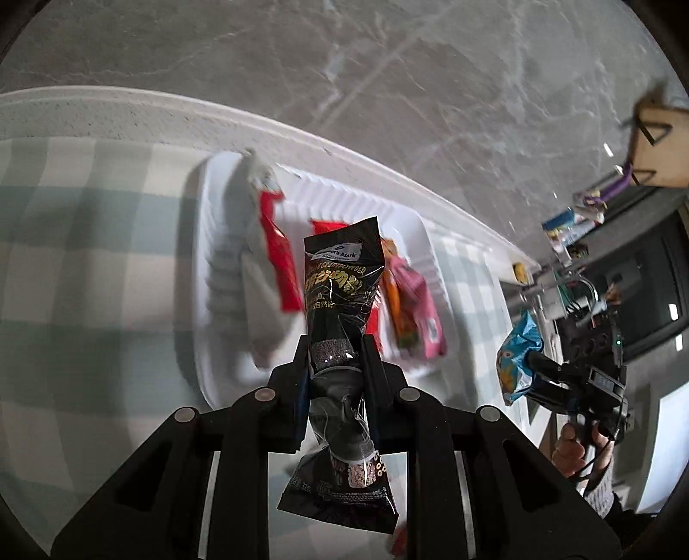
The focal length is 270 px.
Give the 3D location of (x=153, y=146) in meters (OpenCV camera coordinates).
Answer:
(-0.148, -0.106, 0.159)

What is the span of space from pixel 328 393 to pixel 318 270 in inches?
2.09

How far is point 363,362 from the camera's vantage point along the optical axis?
0.10m

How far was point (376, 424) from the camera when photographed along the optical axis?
0.07 m

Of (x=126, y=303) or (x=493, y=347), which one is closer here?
(x=126, y=303)

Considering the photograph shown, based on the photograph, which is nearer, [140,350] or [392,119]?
[140,350]

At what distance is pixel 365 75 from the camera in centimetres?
16.5

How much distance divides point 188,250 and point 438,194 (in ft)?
1.06

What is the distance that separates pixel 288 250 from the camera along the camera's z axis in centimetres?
17.9

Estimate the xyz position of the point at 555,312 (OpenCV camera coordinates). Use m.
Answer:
(1.037, 0.164, 0.934)

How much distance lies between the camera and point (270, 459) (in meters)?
0.15

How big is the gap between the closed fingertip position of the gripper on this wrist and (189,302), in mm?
102

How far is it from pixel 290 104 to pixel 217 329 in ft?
0.59

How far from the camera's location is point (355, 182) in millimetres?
271

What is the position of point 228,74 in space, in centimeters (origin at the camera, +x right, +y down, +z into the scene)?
(-7.8, -14.8, 14.0)

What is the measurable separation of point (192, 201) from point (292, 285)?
0.11m

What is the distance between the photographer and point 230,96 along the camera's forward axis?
159mm

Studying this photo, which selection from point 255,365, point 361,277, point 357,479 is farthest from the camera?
point 255,365

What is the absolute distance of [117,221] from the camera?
139mm

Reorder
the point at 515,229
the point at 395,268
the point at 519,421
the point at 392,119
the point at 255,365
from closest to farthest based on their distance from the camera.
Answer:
the point at 255,365 → the point at 392,119 → the point at 395,268 → the point at 519,421 → the point at 515,229

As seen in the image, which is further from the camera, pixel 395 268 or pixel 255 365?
pixel 395 268

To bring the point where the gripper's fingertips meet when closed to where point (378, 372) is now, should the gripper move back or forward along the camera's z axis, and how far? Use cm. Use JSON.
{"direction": "back", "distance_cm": 4.2}

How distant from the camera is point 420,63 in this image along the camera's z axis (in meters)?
0.15

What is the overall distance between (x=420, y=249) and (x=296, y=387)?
0.29 m

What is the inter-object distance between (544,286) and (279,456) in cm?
114.7

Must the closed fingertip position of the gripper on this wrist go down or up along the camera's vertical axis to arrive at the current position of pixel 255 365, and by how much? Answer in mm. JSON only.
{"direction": "down", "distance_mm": 25}

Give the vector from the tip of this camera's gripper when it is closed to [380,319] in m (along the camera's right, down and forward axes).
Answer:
(0.044, 0.006, 0.129)
